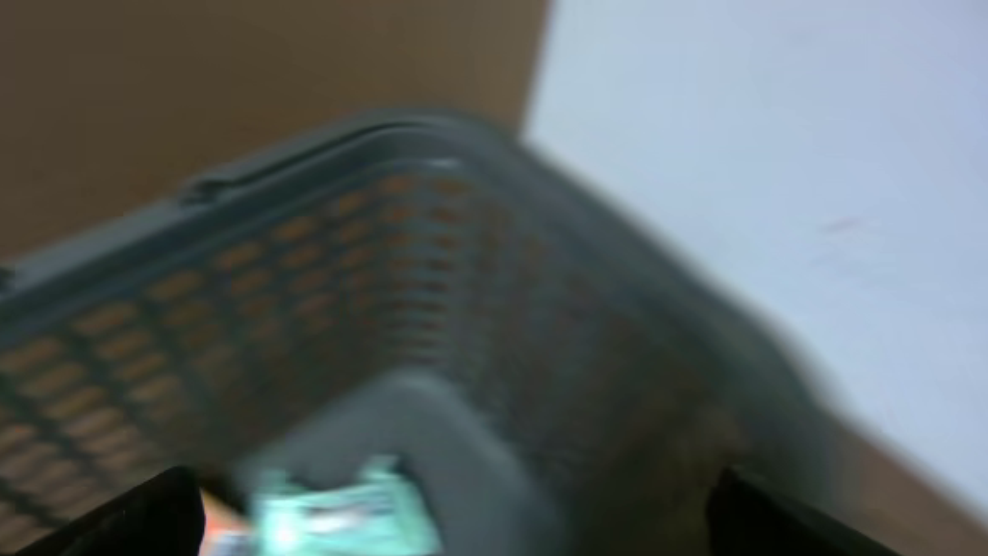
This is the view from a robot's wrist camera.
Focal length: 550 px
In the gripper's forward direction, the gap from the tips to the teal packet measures twenty-two centimetres.
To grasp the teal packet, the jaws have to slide left.
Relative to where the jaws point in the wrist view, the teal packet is twenty-five centimetres down.
